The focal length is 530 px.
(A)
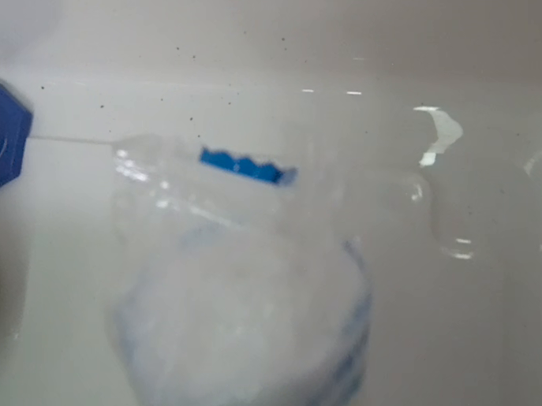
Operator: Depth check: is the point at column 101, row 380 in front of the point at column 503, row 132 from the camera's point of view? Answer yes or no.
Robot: no
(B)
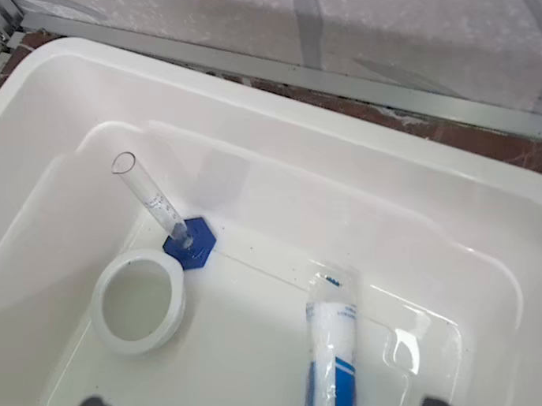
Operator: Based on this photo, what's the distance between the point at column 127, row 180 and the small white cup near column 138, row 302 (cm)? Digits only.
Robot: 8.6
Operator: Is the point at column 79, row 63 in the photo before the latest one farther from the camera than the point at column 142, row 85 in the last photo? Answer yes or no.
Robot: no
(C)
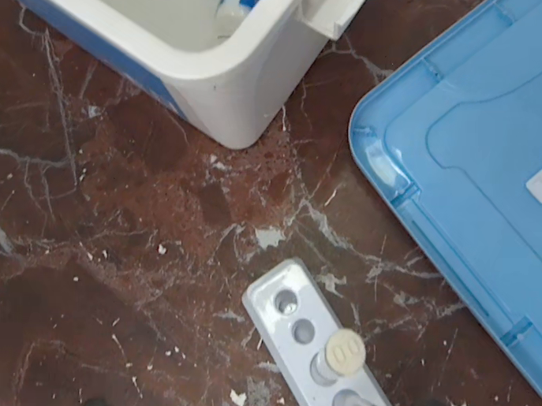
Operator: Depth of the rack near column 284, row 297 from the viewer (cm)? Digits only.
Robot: 33.4
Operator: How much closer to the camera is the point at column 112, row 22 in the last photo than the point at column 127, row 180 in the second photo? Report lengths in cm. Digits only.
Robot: 14.4
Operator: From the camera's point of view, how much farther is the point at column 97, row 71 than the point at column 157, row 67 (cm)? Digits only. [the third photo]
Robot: 19.8
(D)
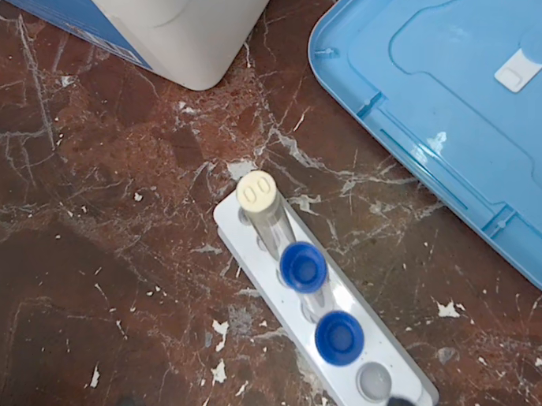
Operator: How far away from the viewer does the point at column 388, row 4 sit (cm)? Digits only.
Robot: 38.4
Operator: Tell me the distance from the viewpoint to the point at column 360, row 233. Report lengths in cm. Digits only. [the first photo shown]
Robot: 16.3
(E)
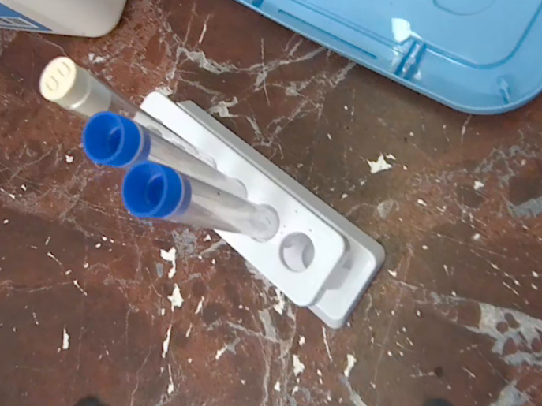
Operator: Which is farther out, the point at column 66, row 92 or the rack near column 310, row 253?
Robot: rack near column 310, row 253
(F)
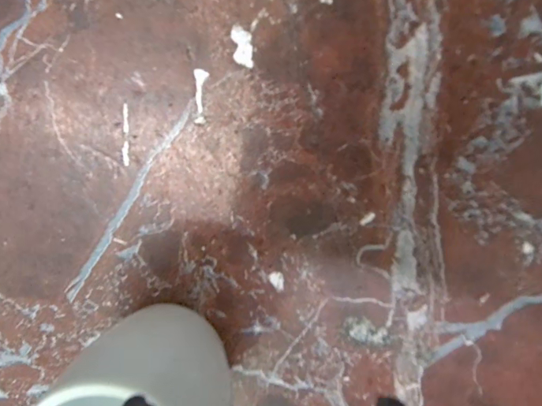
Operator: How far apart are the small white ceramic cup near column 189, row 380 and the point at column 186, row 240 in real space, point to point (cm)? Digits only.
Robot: 3.2
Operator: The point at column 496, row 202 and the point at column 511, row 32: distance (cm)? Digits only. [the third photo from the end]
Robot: 11.6
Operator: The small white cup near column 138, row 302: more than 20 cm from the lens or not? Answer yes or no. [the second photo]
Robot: yes
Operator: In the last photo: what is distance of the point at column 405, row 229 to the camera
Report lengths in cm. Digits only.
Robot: 12.7
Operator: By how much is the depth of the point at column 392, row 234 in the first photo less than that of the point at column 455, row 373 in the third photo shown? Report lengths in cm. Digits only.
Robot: 20.2
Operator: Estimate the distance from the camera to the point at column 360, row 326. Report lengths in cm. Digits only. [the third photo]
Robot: 37.3
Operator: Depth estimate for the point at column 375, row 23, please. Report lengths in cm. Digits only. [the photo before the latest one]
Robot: 30.6
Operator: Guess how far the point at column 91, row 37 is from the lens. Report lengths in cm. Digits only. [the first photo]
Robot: 15.4
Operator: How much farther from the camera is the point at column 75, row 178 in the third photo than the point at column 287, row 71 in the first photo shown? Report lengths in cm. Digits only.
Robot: 25.5
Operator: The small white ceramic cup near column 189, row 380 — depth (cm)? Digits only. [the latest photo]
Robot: 12.0
